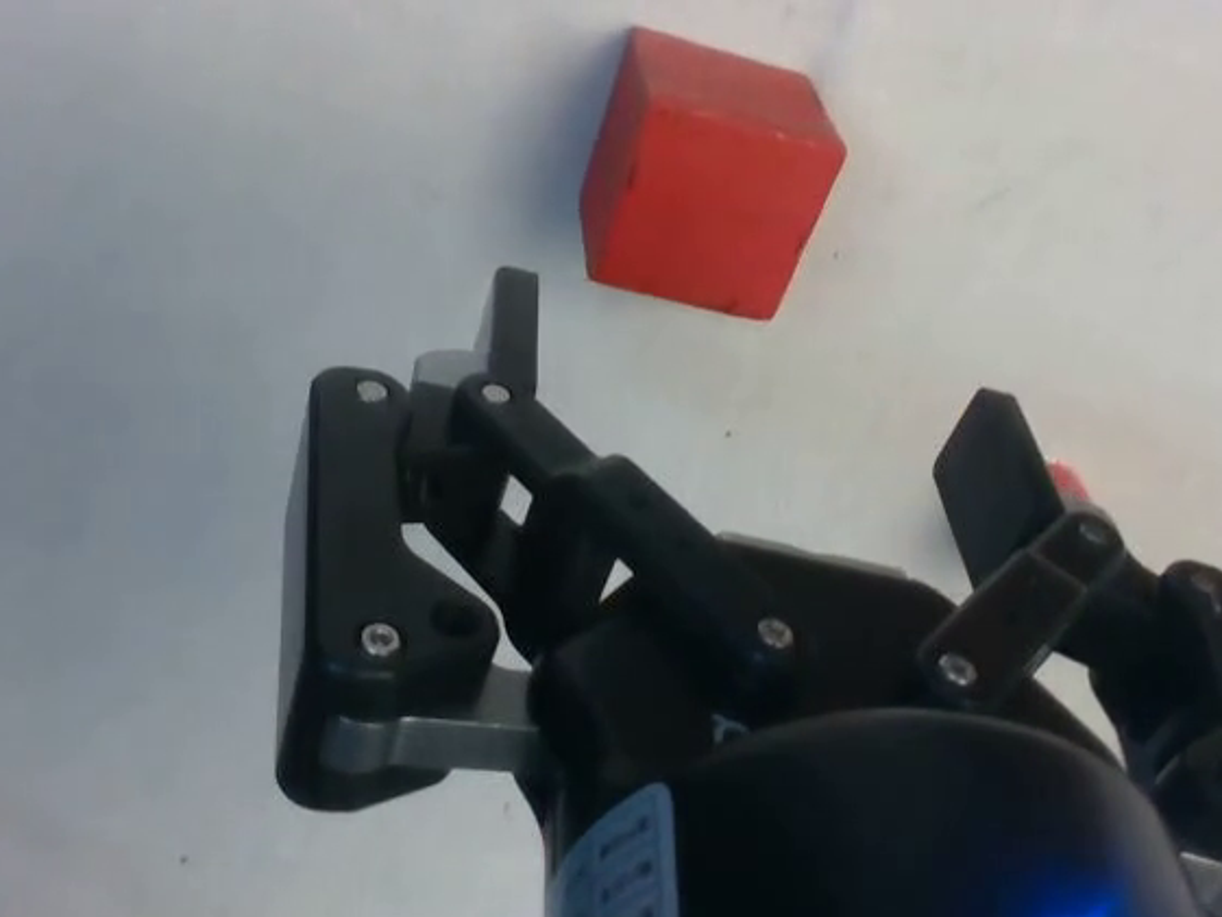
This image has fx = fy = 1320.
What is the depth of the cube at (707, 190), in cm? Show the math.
Physical size: about 6.5 cm
Opposite edges: (675, 300), (746, 60)
Apparent size = sqrt((746 - 675)^2 + (300 - 60)^2) = 250 px
Depth = focal length * physical size / apparent size = 1320 * 6.5 / 250 = 34.3 cm
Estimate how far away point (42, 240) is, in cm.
37.7
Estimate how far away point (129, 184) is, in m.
0.368
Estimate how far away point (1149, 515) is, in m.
0.458
